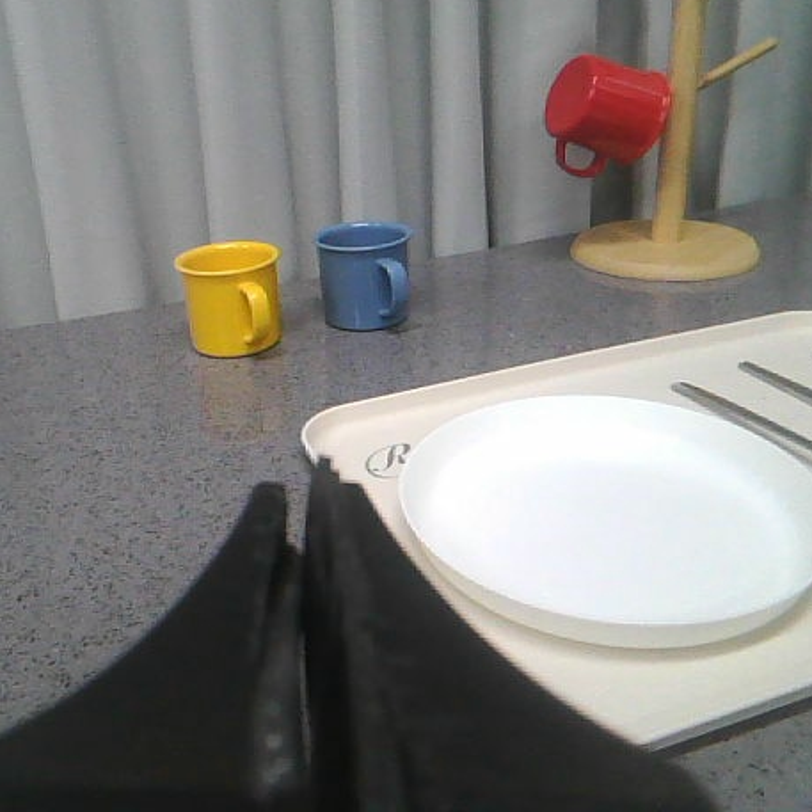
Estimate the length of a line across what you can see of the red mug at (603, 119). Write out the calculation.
Actual span ≈ 9.4 cm
Edges: (545, 104), (658, 134)
Apparent span = √((658 - 545)² + (134 - 104)²) = 117 px
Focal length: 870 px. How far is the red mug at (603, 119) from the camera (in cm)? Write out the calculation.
Depth = focal length × actual span / apparent span = 870 × 9.4 / 117 = 69.9 cm
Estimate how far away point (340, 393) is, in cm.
56.5
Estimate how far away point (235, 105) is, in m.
0.721
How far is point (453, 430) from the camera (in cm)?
46.4
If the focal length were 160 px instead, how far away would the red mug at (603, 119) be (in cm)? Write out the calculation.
Depth = focal length × actual span / apparent span = 160 × 9.4 / 117 = 12.9 cm
